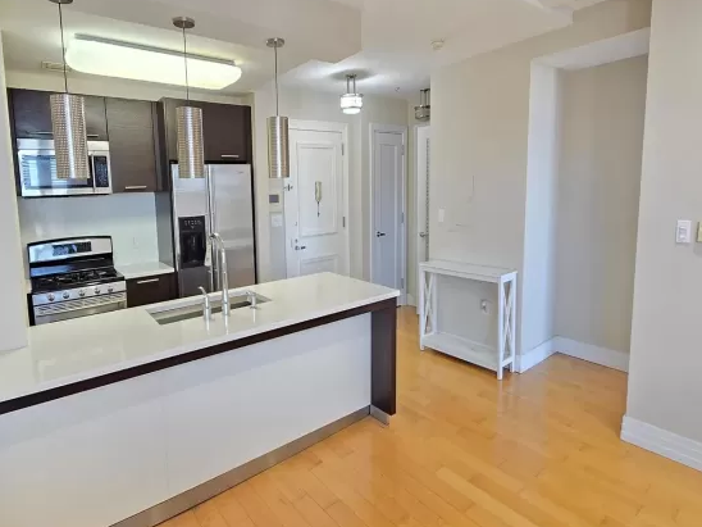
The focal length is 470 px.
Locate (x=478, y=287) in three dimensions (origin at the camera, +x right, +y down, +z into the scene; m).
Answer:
(1.09, 0.21, 4.10)

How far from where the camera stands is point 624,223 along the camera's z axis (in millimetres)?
3804

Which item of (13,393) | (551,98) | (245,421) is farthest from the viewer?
(551,98)

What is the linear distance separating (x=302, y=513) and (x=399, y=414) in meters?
1.10

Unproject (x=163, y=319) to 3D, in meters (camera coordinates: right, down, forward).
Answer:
(-1.02, 0.31, 2.47)

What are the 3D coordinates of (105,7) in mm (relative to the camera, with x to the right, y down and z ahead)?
(-1154, -1203, 2117)

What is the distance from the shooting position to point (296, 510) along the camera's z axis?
7.38ft

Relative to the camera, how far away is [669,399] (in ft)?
8.88

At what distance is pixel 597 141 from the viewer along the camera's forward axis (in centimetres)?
387

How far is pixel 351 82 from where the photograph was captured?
4.48 m

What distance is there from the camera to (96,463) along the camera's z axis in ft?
6.36

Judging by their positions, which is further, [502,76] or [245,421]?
[502,76]

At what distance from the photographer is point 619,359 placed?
3940 millimetres

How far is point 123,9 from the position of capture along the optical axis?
7.04ft

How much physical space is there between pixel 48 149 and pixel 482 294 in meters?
3.61

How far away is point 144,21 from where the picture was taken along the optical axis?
231 cm

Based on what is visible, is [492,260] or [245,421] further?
[492,260]

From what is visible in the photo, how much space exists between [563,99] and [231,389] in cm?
348

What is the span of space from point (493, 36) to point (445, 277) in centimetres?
201

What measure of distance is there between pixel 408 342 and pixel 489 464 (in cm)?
201

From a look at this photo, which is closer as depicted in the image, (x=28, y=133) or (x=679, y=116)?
(x=679, y=116)

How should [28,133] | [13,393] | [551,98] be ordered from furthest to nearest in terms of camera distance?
[551,98] → [28,133] → [13,393]

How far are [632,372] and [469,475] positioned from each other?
46.0 inches
